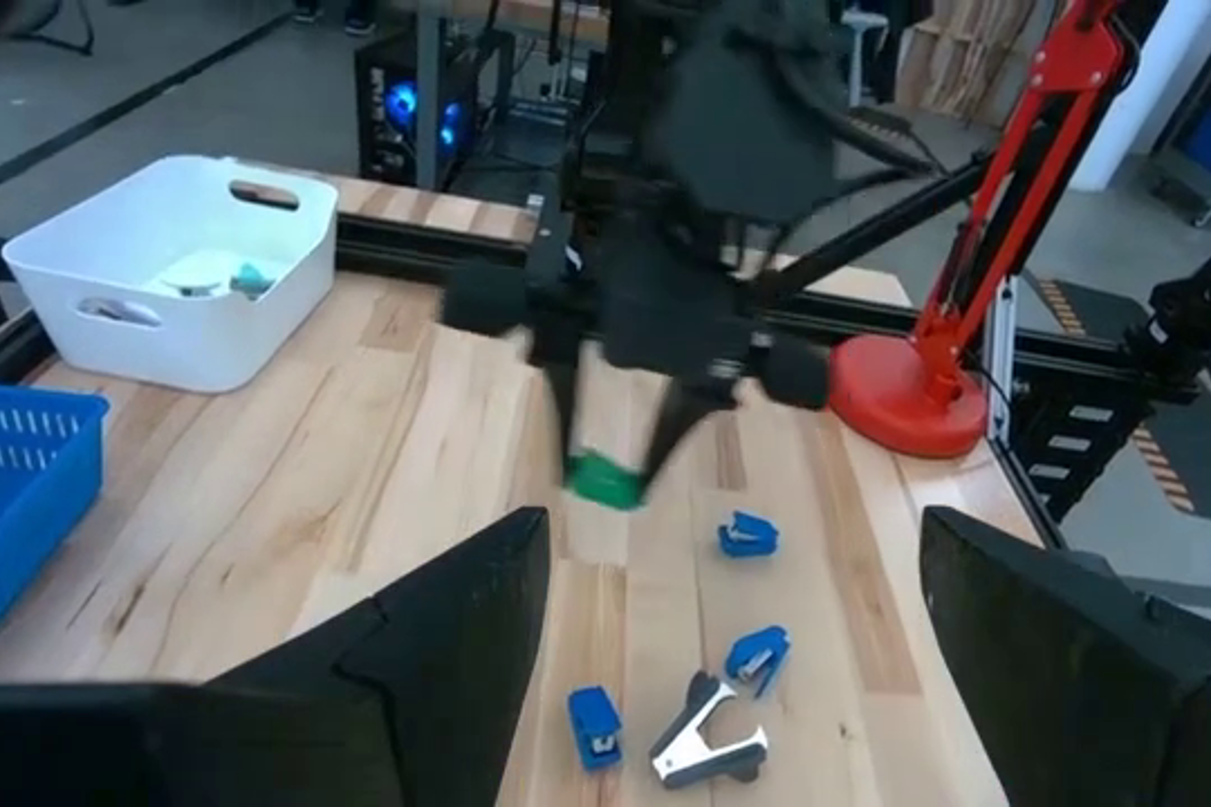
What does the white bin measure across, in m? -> Approx. 0.217m
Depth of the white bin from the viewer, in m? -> Approx. 0.542m
